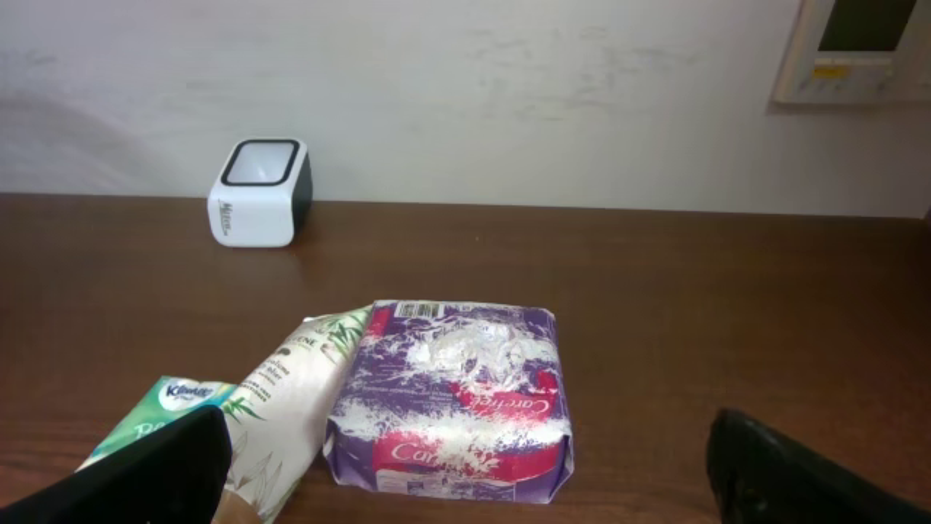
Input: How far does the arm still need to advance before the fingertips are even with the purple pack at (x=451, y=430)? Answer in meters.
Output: 0.110 m
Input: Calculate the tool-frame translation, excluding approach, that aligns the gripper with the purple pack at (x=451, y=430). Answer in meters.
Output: 0.006 m to the left / 0.107 m down
